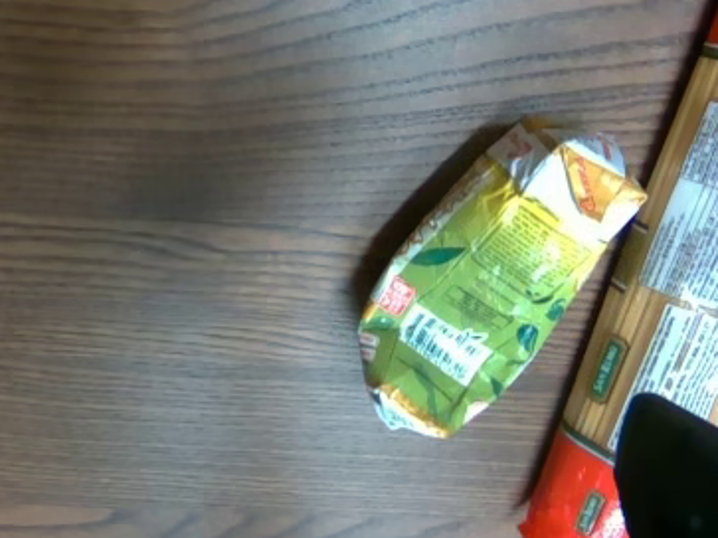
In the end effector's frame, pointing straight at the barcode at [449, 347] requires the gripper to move down.
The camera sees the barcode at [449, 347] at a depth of 0.26 metres.
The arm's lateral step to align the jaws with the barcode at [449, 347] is 0.07 metres right.
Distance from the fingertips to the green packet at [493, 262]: 0.17 metres.
